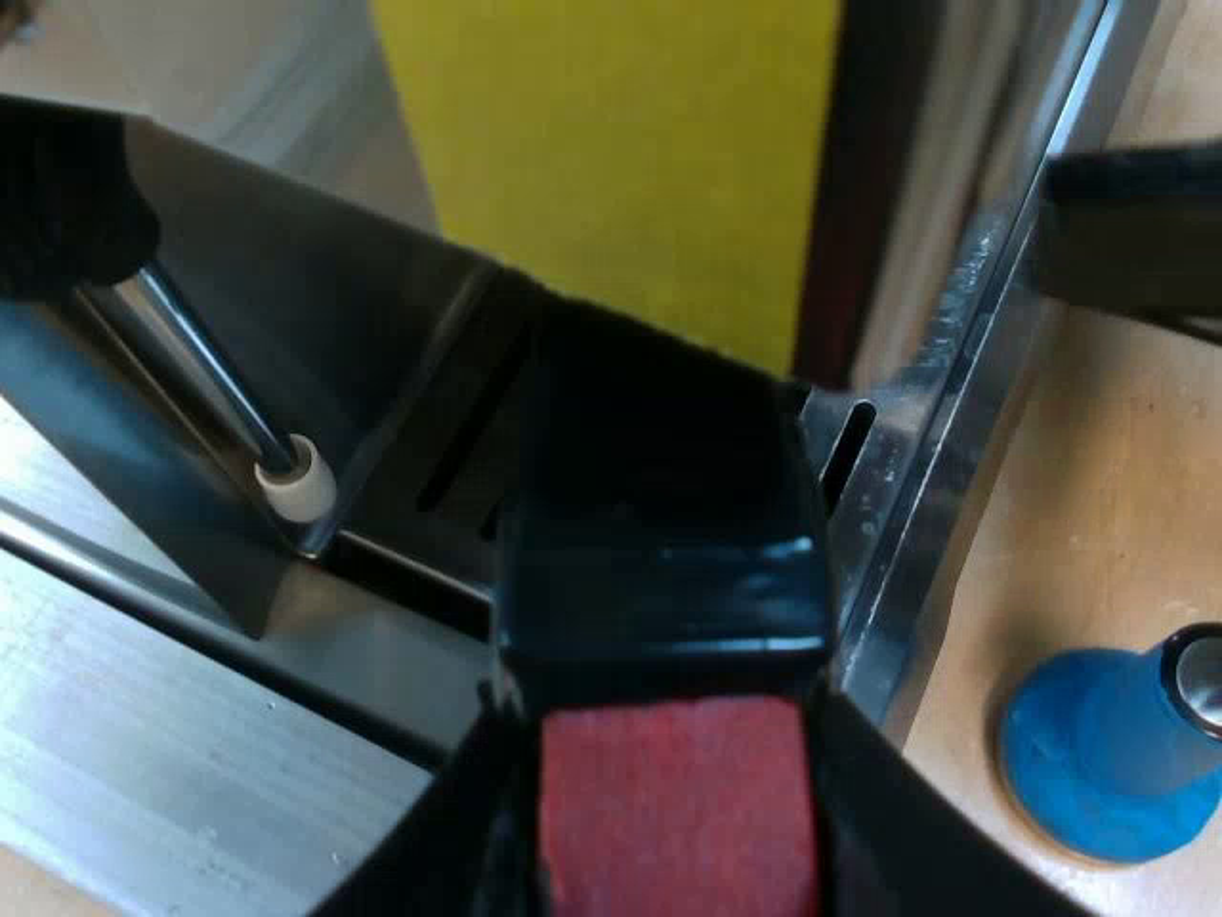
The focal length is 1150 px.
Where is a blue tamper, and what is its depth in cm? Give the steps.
Pixel: (1108, 755)
Edges: (1109, 650), (1109, 862)
Apparent span = 862 - 650 = 212 px
Physical span: about 4.9 cm
Depth = focal length * physical span / apparent span = 1150 * 4.9 / 212 = 26.6 cm
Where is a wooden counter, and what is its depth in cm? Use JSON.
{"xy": [1089, 516], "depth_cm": 31.5}
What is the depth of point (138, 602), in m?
0.258
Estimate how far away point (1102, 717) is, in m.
0.255
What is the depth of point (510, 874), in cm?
9.4
